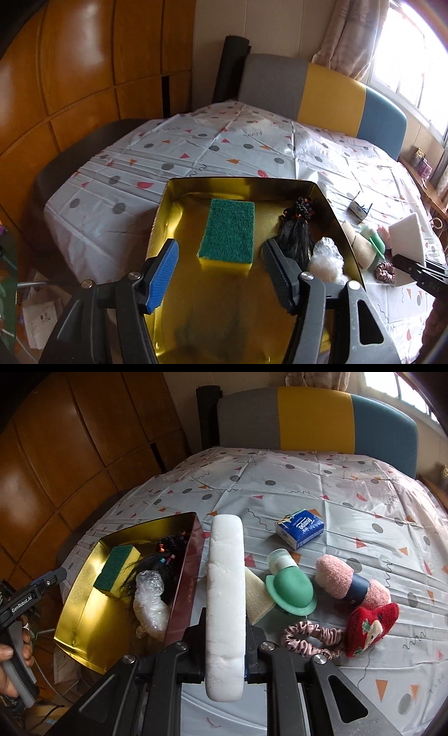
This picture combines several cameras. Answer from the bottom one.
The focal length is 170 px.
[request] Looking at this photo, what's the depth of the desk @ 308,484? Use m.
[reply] 0.389 m or so.
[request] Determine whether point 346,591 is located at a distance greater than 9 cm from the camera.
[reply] yes
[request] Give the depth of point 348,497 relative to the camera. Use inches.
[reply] It's 12.8 in away.
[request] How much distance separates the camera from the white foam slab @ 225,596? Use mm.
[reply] Roughly 77 mm.
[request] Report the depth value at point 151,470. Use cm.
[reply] It's 103.2 cm away.
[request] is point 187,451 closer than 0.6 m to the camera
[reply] no
